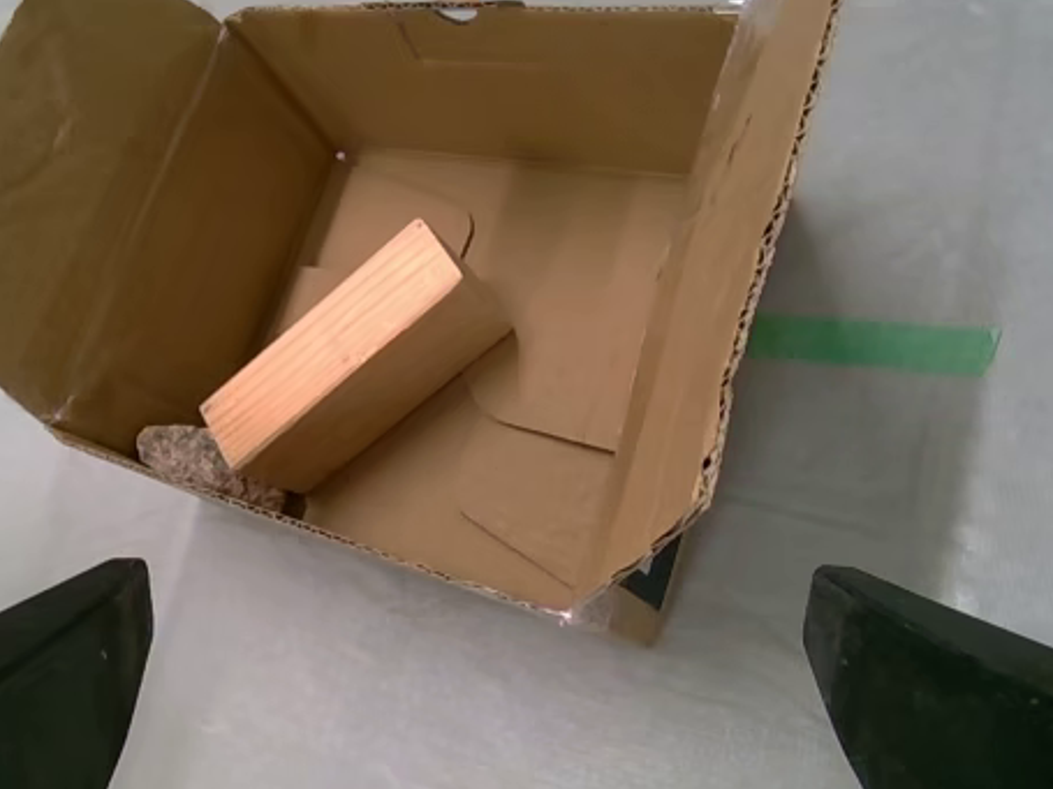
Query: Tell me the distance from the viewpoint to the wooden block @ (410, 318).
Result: 346 millimetres
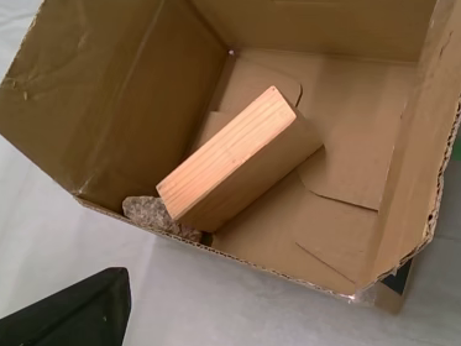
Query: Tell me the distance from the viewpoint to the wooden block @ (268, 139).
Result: 346 millimetres
